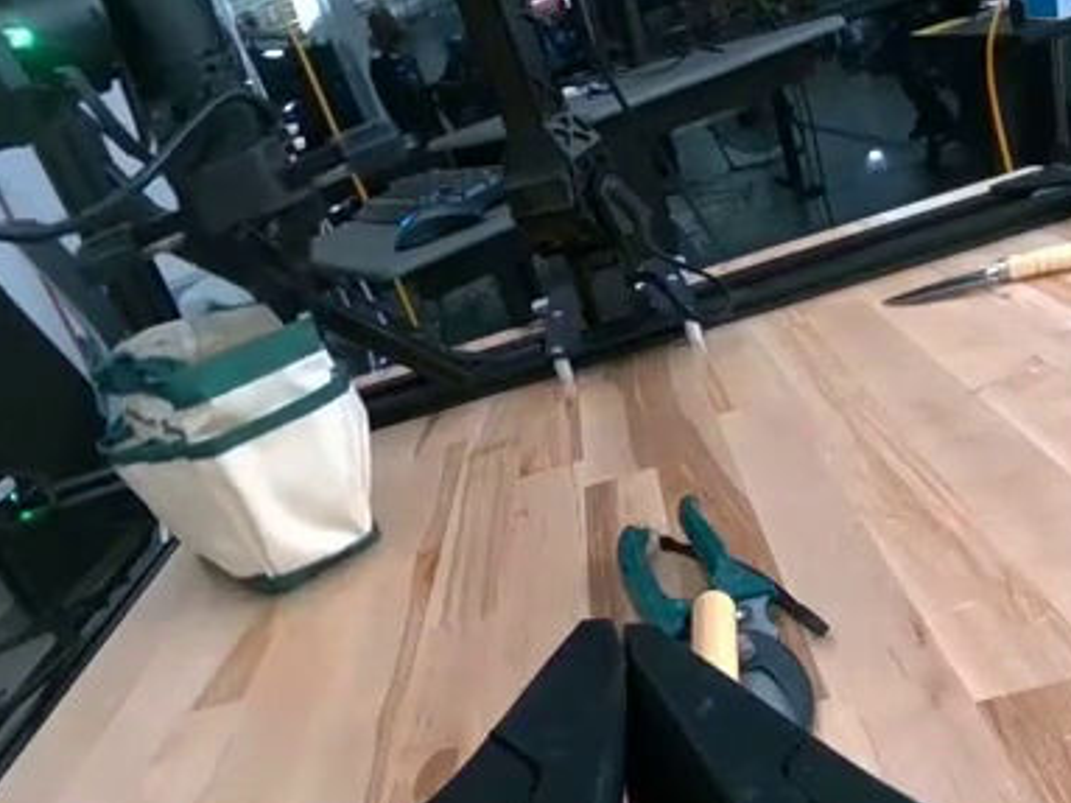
(1) Looking at the picture, what's the actual width of the bag? Roughly is fine.
Solution: 0.14 metres.
(2) Where along the depth axis is the bag, counting from the camera? Roughly is fine.
Solution: 0.49 metres.
